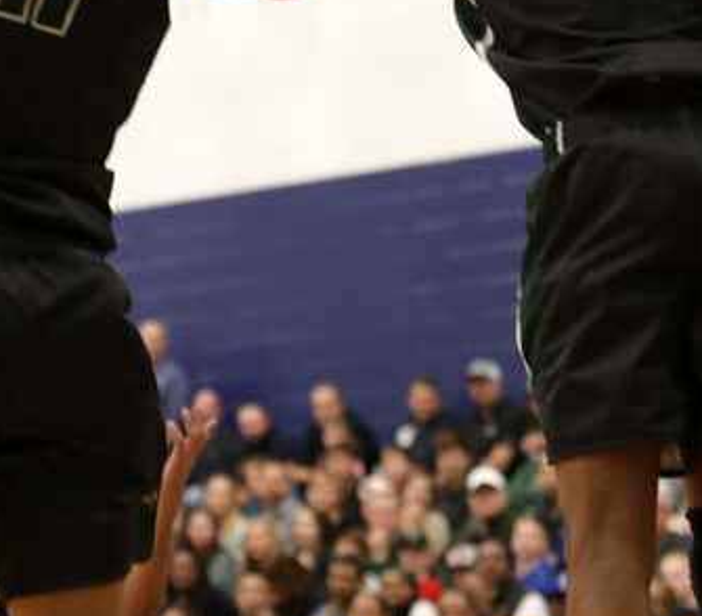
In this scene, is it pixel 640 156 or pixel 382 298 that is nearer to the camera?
pixel 640 156

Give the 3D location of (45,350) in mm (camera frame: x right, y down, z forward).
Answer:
(-505, 72, 4572)

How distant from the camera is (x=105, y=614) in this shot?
185 inches

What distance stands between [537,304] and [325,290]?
54.3 ft

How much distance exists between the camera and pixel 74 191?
4756mm

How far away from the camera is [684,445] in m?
5.23

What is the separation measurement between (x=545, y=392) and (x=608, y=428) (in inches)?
6.7

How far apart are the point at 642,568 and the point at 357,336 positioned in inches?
649

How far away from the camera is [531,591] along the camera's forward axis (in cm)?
1644

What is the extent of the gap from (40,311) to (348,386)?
1705 cm

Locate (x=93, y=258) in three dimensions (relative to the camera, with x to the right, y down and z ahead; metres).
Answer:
(-0.44, -0.08, 4.73)

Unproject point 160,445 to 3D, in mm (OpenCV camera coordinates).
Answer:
(-329, 237, 4789)

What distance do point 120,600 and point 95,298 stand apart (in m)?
0.52

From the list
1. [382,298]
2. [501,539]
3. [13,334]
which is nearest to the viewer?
[13,334]

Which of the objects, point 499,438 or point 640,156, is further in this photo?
point 499,438

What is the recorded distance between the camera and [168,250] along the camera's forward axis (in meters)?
23.0

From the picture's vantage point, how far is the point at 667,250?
516cm

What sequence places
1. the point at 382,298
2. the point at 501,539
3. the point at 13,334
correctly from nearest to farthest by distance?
the point at 13,334 → the point at 501,539 → the point at 382,298

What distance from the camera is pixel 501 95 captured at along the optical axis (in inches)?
823

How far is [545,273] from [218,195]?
17564mm

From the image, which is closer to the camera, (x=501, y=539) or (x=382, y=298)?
(x=501, y=539)

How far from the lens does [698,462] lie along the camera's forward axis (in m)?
5.27

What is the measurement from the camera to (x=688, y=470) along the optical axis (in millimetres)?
5300
